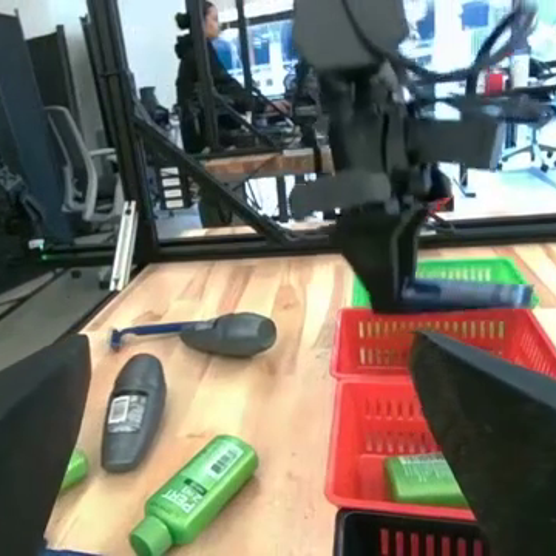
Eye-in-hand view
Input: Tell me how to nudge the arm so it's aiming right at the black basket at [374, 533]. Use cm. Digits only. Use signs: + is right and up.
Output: (+7, -15)
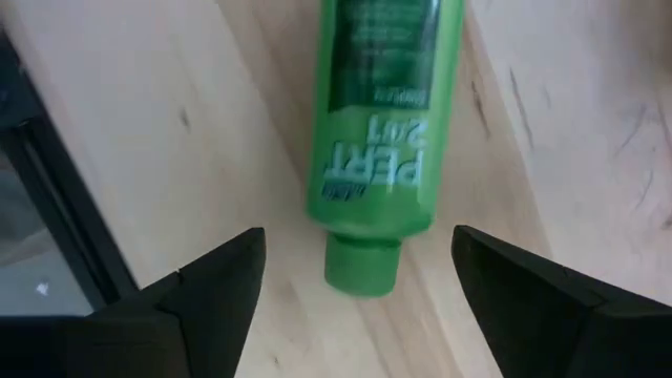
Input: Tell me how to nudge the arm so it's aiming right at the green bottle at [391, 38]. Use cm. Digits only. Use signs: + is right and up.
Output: (+0, +6)
